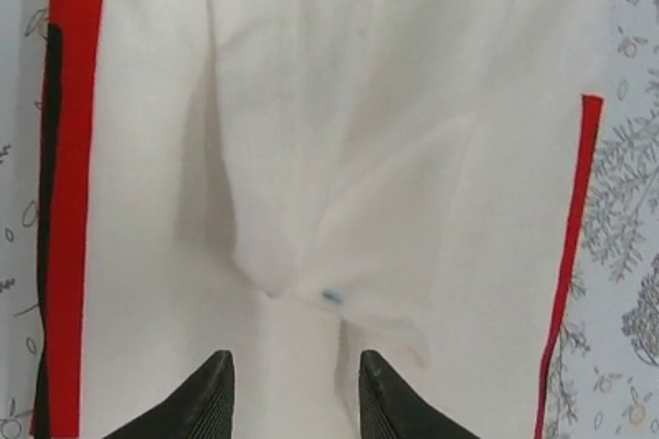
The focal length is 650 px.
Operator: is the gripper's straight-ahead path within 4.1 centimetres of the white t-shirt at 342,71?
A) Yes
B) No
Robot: A
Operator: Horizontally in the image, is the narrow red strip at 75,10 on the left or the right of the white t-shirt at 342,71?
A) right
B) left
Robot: B
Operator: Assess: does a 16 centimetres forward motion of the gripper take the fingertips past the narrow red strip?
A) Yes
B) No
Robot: A
